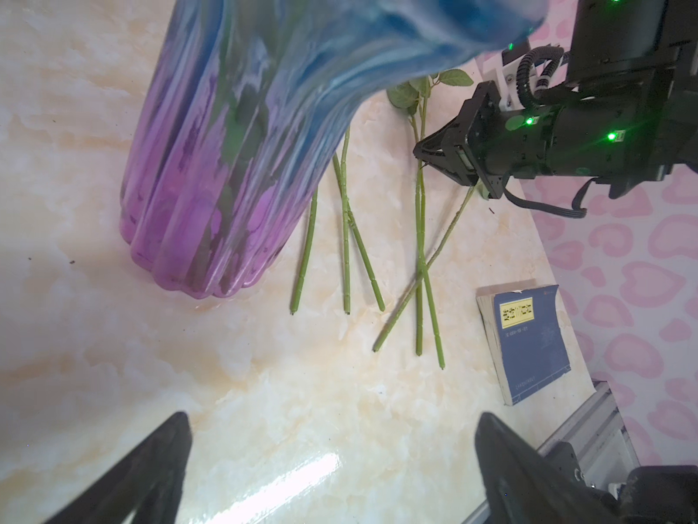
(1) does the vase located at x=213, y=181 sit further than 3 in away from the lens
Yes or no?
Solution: Yes
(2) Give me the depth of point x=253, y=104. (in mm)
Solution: 91 mm
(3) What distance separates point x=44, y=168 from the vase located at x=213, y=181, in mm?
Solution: 157 mm
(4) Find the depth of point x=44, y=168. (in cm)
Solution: 17.8 cm
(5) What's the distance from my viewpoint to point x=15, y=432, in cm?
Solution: 14.2 cm
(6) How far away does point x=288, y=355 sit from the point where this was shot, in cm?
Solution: 23.8 cm
